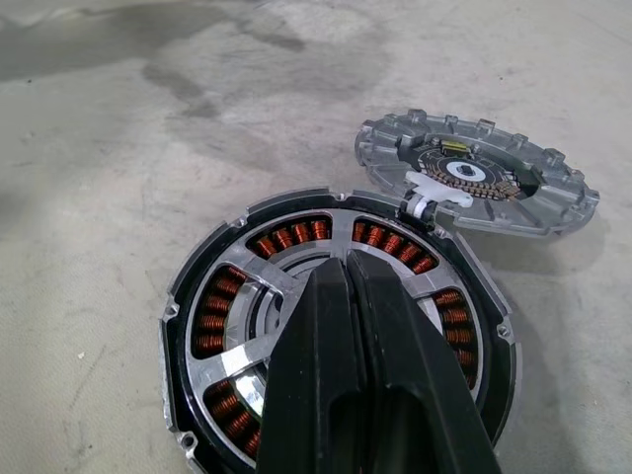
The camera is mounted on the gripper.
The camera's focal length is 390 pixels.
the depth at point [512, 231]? 0.126 m
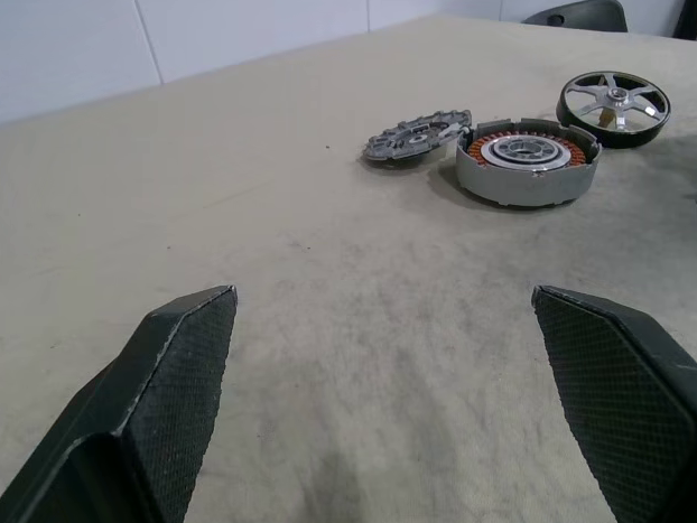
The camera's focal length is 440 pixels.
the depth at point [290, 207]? 0.304 m
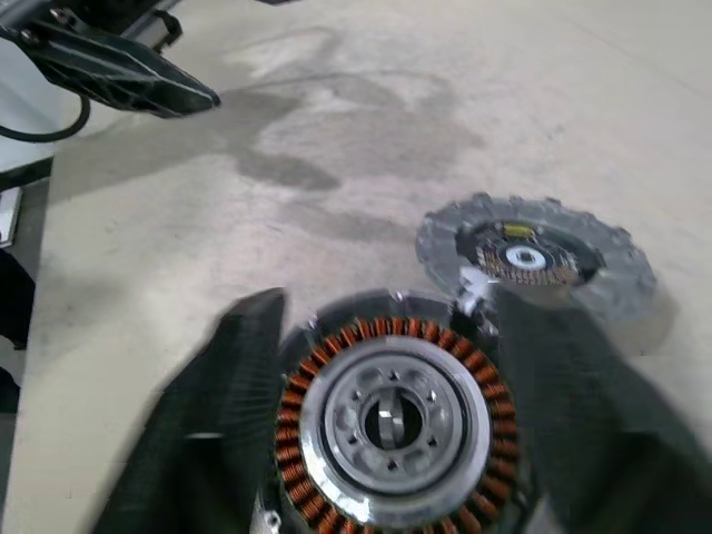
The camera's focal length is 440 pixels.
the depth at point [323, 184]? 0.258 m
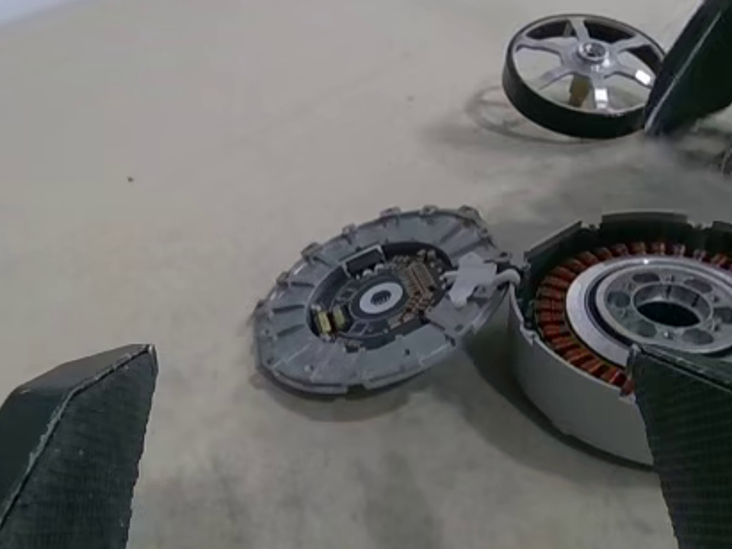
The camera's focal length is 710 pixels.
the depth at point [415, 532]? 0.183 m
